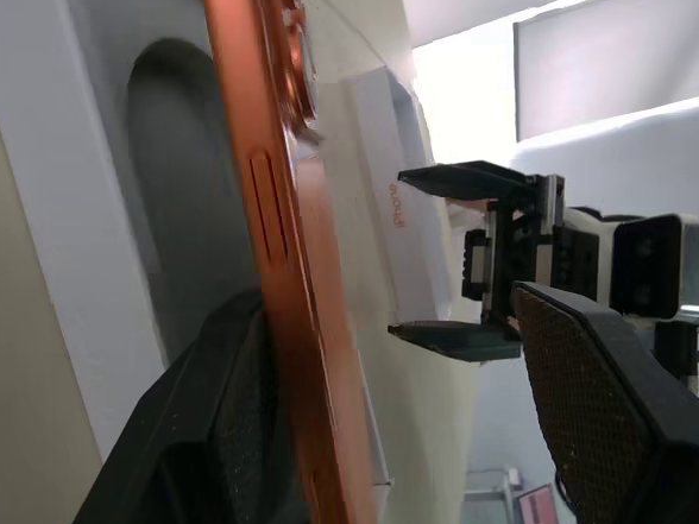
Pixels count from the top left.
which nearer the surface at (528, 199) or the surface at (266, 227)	the surface at (266, 227)
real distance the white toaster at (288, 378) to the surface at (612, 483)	no white toaster in this image
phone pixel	(279, 267)
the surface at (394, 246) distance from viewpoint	34.2 cm
